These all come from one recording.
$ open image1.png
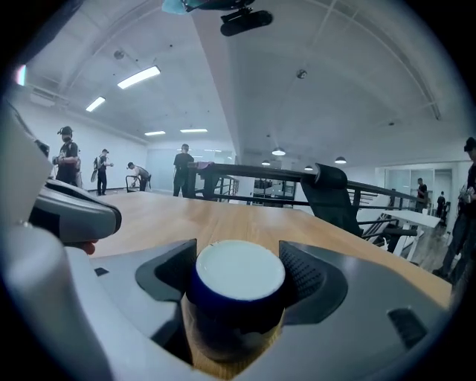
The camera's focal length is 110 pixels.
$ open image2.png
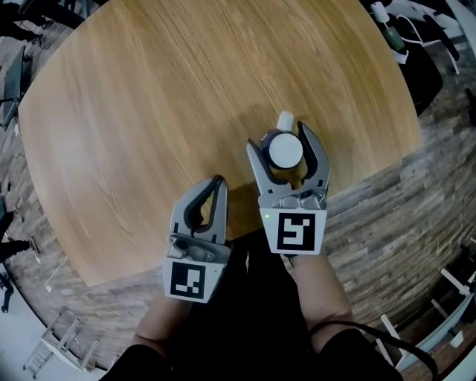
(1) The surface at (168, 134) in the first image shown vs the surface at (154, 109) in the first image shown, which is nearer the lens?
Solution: The surface at (154, 109) in the first image shown.
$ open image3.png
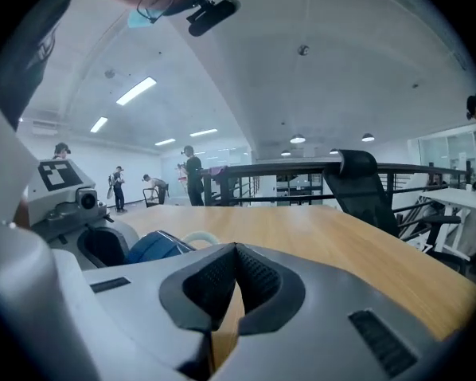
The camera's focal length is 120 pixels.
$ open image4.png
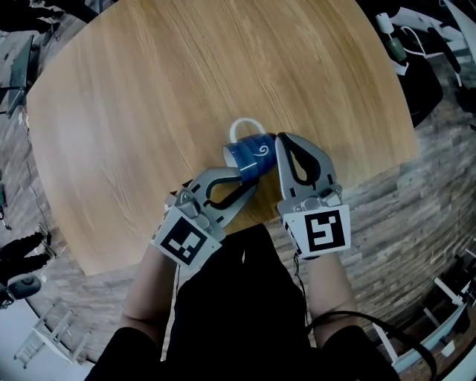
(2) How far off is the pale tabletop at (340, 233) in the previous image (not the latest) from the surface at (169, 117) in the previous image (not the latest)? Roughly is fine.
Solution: Approx. 17 feet.
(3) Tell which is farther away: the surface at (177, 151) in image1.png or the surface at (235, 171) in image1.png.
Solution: The surface at (177, 151) in image1.png.
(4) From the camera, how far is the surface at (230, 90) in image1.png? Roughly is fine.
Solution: Approx. 4 feet.
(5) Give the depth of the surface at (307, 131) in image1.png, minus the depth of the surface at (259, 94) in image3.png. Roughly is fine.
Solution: 3 feet.
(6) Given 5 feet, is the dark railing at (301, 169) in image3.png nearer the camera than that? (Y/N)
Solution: Y.
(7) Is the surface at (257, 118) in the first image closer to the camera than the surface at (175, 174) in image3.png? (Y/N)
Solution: Y.
